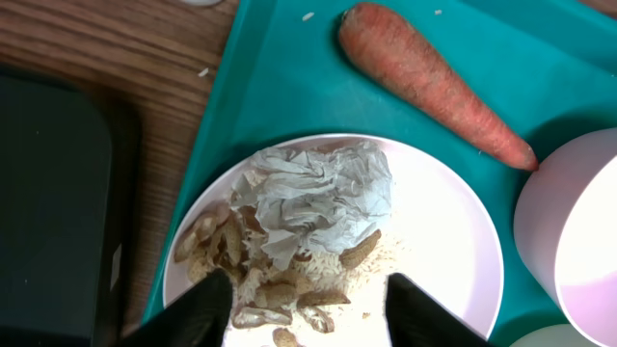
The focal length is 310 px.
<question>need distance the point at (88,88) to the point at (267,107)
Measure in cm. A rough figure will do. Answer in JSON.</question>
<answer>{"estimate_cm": 9}</answer>
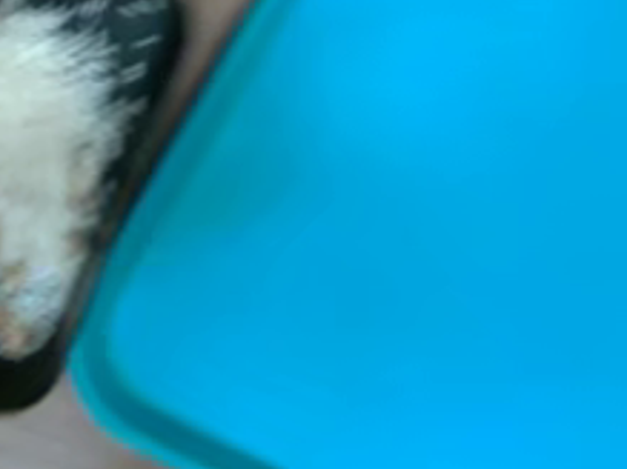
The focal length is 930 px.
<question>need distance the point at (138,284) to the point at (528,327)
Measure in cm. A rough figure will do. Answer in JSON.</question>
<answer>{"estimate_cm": 17}</answer>
